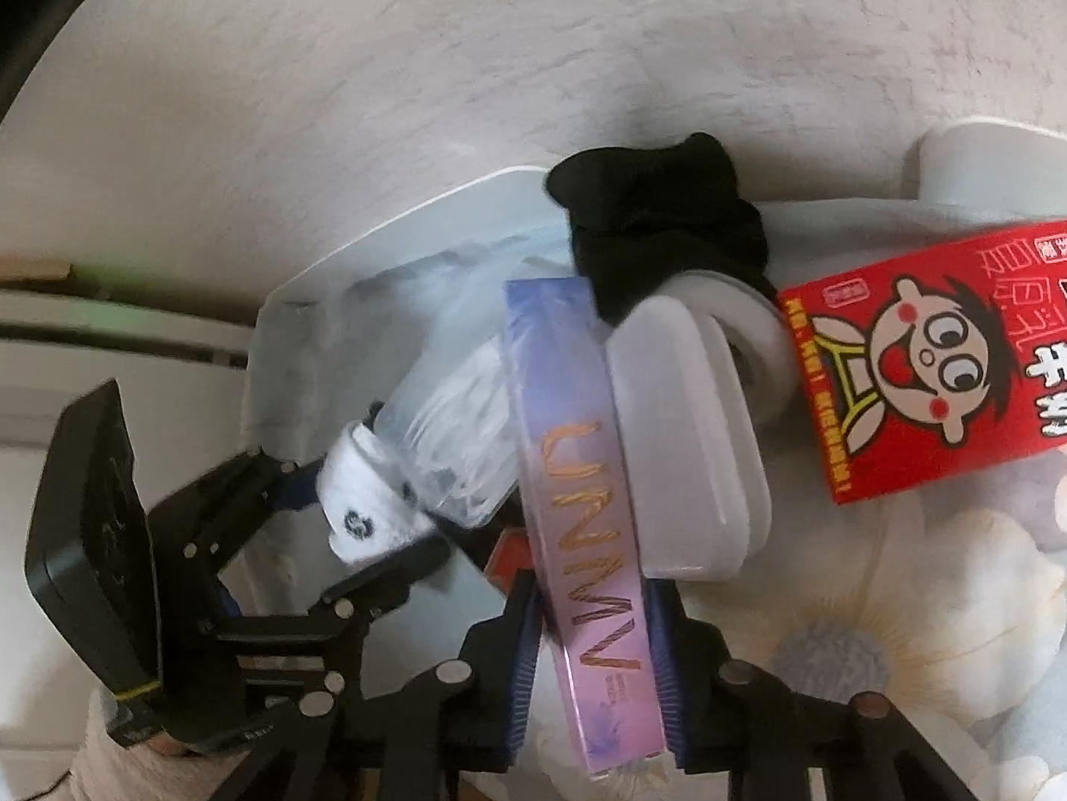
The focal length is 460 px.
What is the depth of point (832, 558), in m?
0.126
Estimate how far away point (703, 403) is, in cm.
8.9
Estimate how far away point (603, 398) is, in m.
0.116
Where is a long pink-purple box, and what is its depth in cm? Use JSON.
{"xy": [584, 482], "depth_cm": 11.2}
